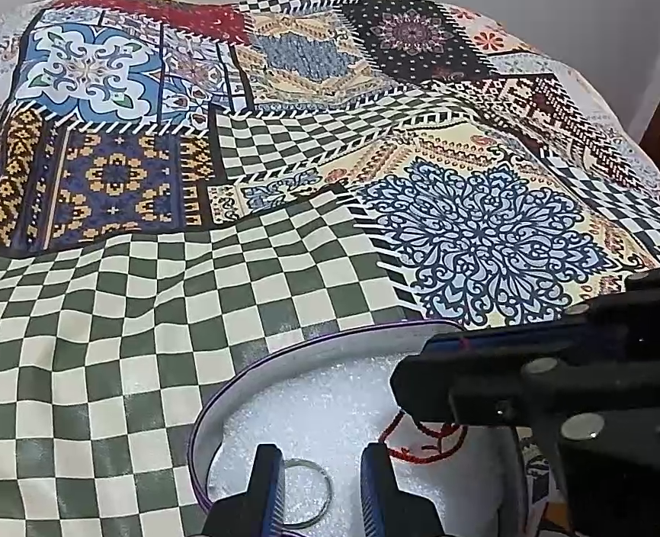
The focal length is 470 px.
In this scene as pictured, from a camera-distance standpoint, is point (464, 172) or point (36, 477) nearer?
point (36, 477)

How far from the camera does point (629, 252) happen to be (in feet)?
0.69

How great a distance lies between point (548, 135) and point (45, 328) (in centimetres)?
48.0

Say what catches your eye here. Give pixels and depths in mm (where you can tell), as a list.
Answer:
- white foam-lined box [325, 400]: 148 mm
- thin silver metal ring [305, 493]

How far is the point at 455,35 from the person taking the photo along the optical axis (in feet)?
1.89

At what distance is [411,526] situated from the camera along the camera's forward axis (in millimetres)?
81

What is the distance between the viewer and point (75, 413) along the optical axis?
0.490ft

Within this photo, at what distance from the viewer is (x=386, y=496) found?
3.58 inches

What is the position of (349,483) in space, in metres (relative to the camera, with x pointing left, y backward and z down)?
(-0.006, -0.128, 0.063)

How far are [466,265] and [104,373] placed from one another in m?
0.17

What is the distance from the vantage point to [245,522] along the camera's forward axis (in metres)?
0.08

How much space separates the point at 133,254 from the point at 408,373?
0.16m

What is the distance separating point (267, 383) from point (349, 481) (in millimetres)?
43

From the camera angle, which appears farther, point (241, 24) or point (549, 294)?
point (241, 24)

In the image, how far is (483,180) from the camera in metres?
0.28

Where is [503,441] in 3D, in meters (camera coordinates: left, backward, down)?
(-0.053, -0.127, 0.050)

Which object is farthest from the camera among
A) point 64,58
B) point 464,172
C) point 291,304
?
point 64,58

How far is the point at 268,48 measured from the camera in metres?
0.51
